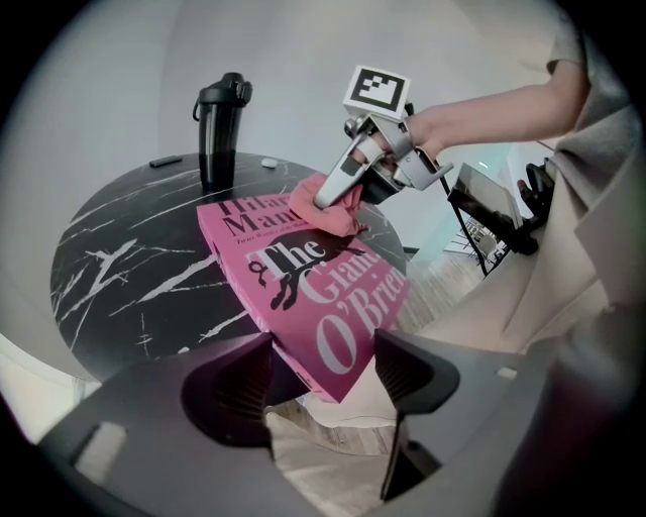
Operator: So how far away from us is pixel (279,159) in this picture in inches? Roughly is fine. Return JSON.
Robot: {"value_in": 23}
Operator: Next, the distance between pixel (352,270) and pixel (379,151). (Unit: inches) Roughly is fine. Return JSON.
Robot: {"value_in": 6}
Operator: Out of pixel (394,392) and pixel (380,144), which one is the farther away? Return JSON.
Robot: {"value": "pixel (380,144)"}
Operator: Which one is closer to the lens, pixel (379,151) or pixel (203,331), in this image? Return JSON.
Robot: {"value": "pixel (203,331)"}
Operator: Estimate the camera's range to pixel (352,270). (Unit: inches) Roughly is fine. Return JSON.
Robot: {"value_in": 6}
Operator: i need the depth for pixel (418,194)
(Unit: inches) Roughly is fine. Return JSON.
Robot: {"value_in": 47}
